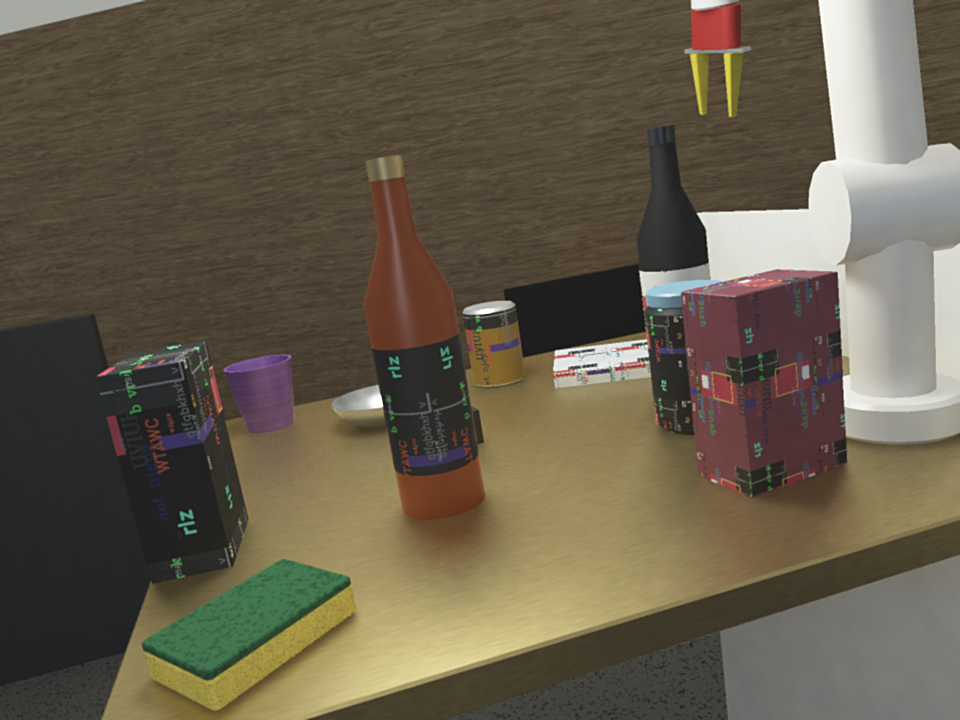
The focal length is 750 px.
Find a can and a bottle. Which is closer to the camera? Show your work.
Can: pixel (494, 344), depth ≈ 101.0 cm
Bottle: pixel (419, 361), depth ≈ 60.4 cm
Depths: 60.4 < 101.0
Closer to the camera: bottle
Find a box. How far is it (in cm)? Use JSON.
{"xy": [175, 459], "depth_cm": 58.0}
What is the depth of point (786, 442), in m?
0.586
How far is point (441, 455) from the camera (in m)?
0.622
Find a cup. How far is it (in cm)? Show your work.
Pixel: (263, 392)
Edge pixels: (236, 400), (292, 389)
Apparent size = sqrt((292 - 236)^2 + (400 - 389)^2) = 57 px
Real size ≈ 7.2 cm
Depth = focal length * real size / apparent size = 750 * 7.2 / 57 = 94.7 cm
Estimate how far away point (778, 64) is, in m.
3.604
